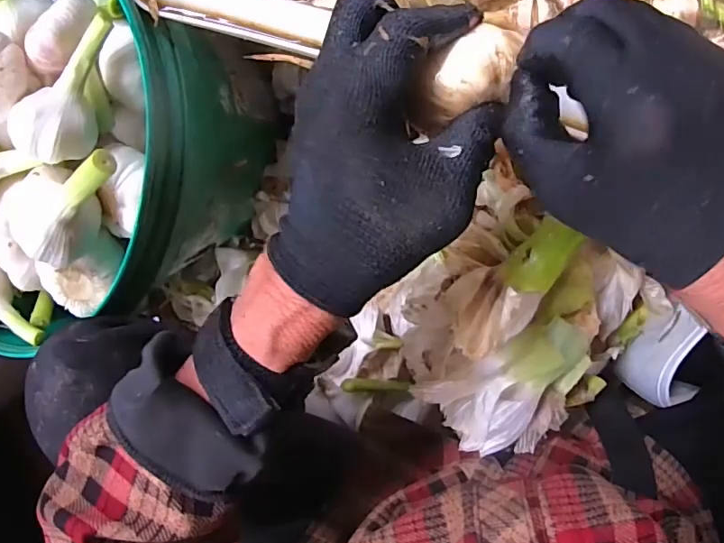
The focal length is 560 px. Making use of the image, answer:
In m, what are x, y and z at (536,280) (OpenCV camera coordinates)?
(0.114, 0.007, 0.352)

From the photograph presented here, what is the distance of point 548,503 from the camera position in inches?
9.66

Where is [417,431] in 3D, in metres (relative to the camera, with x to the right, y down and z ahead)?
(0.039, 0.122, 0.408)

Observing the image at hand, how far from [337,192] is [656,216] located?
0.113 meters

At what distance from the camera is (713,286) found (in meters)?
0.187

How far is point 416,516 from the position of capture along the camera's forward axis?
0.878 ft

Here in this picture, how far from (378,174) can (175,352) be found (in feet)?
0.474

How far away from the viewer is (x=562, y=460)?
36.7 centimetres

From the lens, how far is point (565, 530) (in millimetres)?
226

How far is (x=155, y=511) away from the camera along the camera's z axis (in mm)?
231

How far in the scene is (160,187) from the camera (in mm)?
324

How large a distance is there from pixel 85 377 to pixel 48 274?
110 millimetres

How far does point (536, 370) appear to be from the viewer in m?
0.355

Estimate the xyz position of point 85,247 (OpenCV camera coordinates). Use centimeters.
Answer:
(-17.9, -1.1, 32.6)

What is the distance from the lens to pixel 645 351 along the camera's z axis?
1.449 feet
